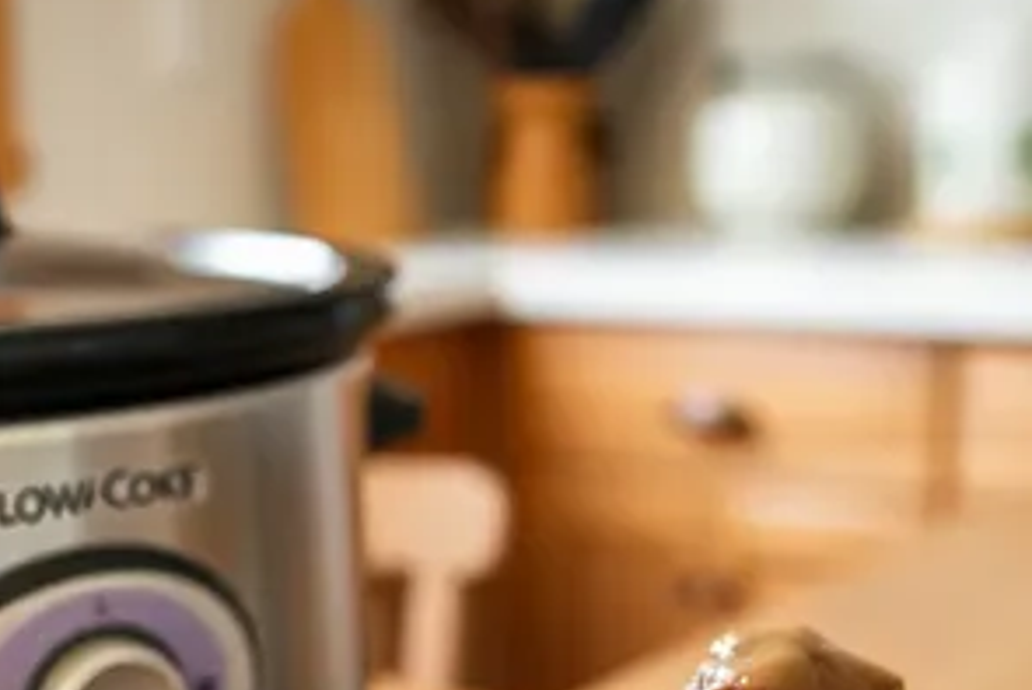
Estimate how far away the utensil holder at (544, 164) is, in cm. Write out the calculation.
Edges: (544, 73), (544, 236)
Actual span ≈ 23.0 cm
Apparent span = 236 - 73 = 163 px
Focal length ≈ 1990 px
Depth = focal length · actual span / apparent span = 1990 · 23.0 / 163 = 280.8 cm
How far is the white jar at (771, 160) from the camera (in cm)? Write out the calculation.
Edges: (687, 148), (878, 148)
Actual span ≈ 24.6 cm
Apparent span = 878 - 687 = 191 px
Depth = focal length · actual span / apparent span = 1990 · 24.6 / 191 = 256.3 cm
